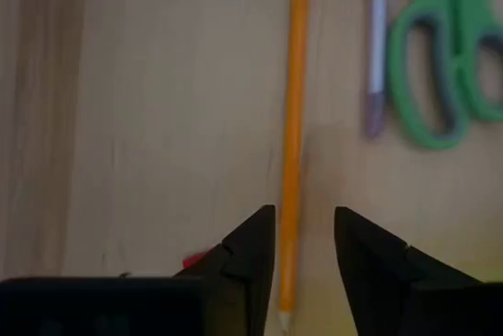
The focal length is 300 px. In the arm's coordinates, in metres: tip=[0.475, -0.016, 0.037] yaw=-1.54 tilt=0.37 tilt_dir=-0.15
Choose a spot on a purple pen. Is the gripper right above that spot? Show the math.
Purple pen: pixel (376, 68)
Spot straight below the gripper: (296, 210)
Offset right in the picture ≈ 0.043 m
Offset up in the picture ≈ 0.074 m
Picture right, in the arm's axes = (cos(yaw), sin(yaw)) = (cos(-1.54), sin(-1.54)) = (0.031, -1.000)
Picture up, in the arm's axes = (-sin(yaw), cos(yaw)) = (1.000, 0.031)
Move = offset right × picture right + offset up × picture up = 0.043 × (0.031, -1.000) + 0.074 × (1.000, 0.031) = (0.075, -0.041) m
Target = tip + move = (0.475, -0.016) + (0.075, -0.041) = (0.550, -0.057) m
Distance to move = √(0.075² + (-0.041)²) = 0.085 m
Lined up (within 0.02 m)? 0.085 ≥ 0.02, so no
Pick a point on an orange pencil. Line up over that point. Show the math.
Orange pencil: pixel (292, 140)
Spot straight below the gripper: (296, 210)
Offset right in the picture ≈ -0.002 m
Offset up in the picture ≈ 0.035 m
Picture right, in the arm's axes = (cos(yaw), sin(yaw)) = (cos(-1.54), sin(-1.54)) = (0.031, -1.000)
Picture up, in the arm's axes = (-sin(yaw), cos(yaw)) = (1.000, 0.031)
Move = offset right × picture right + offset up × picture up = -0.002 × (0.031, -1.000) + 0.035 × (1.000, 0.031) = (0.035, 0.003) m
Target = tip + move = (0.475, -0.016) + (0.035, 0.003) = (0.510, -0.013) m
Distance to move = √(0.035² + 0.003²) = 0.035 m
Lined up before moving (within 0.02 m)? 0.035 ≥ 0.02, so no
